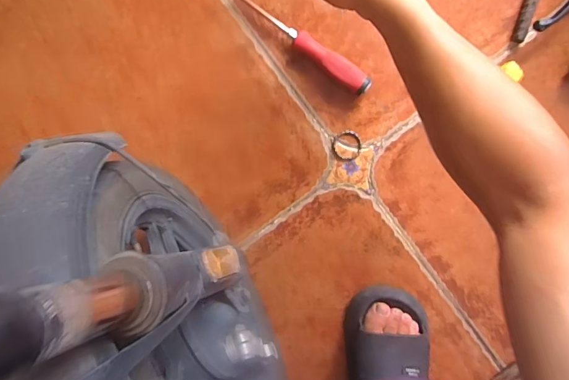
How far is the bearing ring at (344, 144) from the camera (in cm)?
58.5
